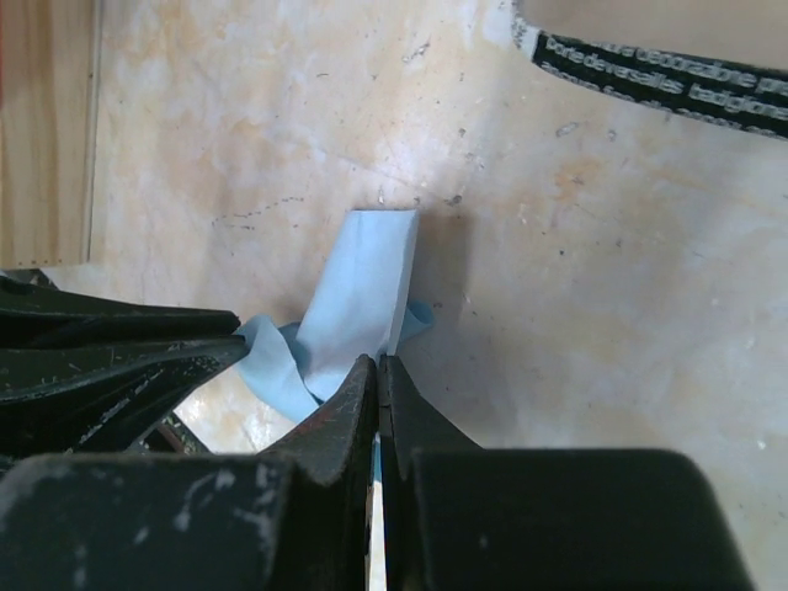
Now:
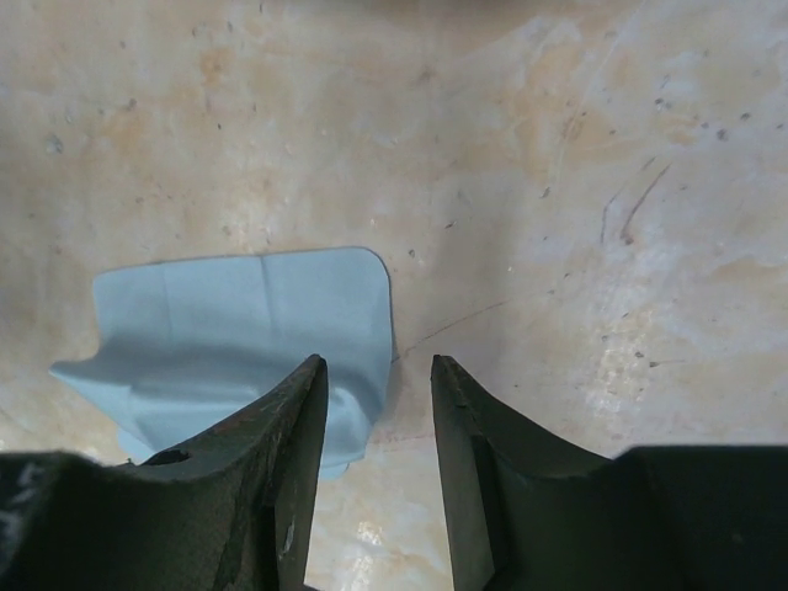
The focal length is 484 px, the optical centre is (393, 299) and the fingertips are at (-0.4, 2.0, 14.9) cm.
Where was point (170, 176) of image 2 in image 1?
[481, 293]
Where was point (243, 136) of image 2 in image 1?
[592, 270]
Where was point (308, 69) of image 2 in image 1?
[721, 214]
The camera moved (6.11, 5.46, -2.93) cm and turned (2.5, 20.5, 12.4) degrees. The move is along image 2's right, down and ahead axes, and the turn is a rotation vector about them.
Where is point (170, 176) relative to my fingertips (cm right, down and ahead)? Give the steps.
In image 1: (481, 293)
Lens distortion: small
Corrected for the turn = (481, 293) rotated by (-2.5, -20.5, -12.4) degrees = (306, 314)
Disparity in y = 314 - 176 = 138 px
Pixels from centre = 314 - 299 = 15 px
Depth = (focal length * move down - pixels from centre * move ahead) / disparity = (484 * 5.46 - 15 * (-2.93)) / 138 = (2642.64 - (-43.95)) / 138 = 2686.59 / 138 = 19.5 cm
Right of the camera = (x - centre x) * depth / focal length = (170 - 393) * 19.5 / 484 = -9.0 cm
Down from the camera = (y - centre y) * depth / focal length = (176 - 299) * 19.5 / 484 = -5.0 cm
Offset = (right, down, depth) - fingertips = (-9.0, -5.0, 19.5) - (-0.4, 2.0, 14.9) = (-8.6, -7.0, 4.6) cm
Between the fingers? no
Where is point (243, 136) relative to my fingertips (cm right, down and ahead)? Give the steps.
In image 1: (592, 270)
Lens distortion: small
Corrected for the turn = (592, 270) rotated by (-2.5, -20.5, -12.4) degrees = (402, 272)
Disparity in x = 402 - 243 = 159 px
Pixels from centre = 402 - 393 = 9 px
Depth = (focal length * move right - pixels from centre * move ahead) / disparity = (484 * 6.11 - 9 * (-2.93)) / 159 = (2957.24 - (-26.37)) / 159 = 2983.61 / 159 = 18.8 cm
Right of the camera = (x - centre x) * depth / focal length = (243 - 393) * 18.8 / 484 = -5.8 cm
Down from the camera = (y - centre y) * depth / focal length = (136 - 299) * 18.8 / 484 = -6.3 cm
Offset = (right, down, depth) - fingertips = (-5.8, -6.3, 18.8) - (-0.4, 2.0, 14.9) = (-5.4, -8.3, 3.9) cm
Between the fingers? no
